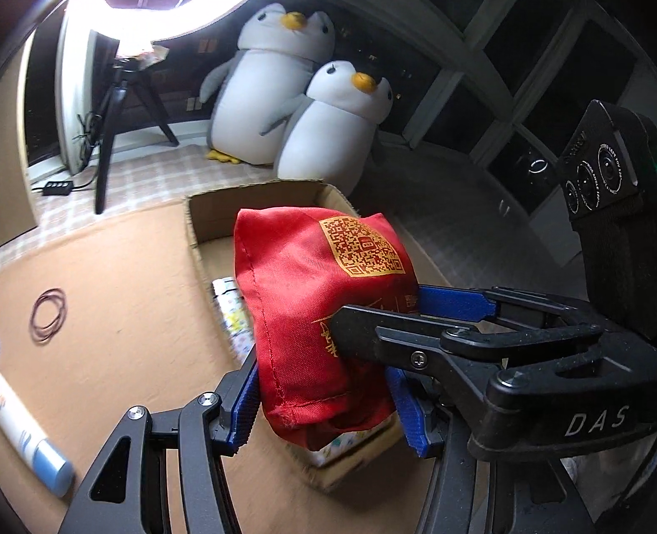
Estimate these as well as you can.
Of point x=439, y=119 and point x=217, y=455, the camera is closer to point x=217, y=455.
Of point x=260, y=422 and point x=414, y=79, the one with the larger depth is point x=414, y=79.
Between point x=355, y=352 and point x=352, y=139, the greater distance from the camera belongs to point x=352, y=139.
